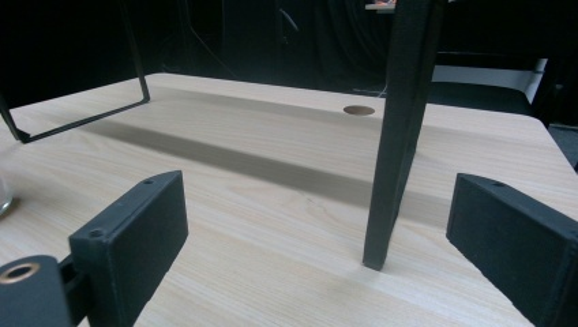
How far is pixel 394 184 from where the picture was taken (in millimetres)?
116

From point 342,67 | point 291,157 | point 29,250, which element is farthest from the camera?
point 342,67

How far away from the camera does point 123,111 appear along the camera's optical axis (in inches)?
15.29

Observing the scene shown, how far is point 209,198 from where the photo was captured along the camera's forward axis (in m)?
0.204

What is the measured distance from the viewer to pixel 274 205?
0.193 m

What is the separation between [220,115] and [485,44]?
0.917 meters

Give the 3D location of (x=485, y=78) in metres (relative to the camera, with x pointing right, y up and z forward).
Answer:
(1.021, 0.439, 1.521)

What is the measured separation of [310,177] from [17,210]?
0.205 metres

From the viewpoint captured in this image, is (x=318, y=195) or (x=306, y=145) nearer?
(x=318, y=195)

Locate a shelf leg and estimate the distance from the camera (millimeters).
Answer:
[396,136], 106 millimeters

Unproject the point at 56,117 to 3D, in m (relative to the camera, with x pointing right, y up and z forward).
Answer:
(-0.297, 0.058, 0.377)

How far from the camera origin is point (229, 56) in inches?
64.65

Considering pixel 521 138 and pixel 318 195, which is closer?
pixel 318 195

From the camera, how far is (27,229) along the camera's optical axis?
0.184 metres

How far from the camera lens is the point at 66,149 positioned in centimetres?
29.1

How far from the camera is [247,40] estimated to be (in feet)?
5.149

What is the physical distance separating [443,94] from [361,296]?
1037 mm

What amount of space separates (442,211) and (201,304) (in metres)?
0.144
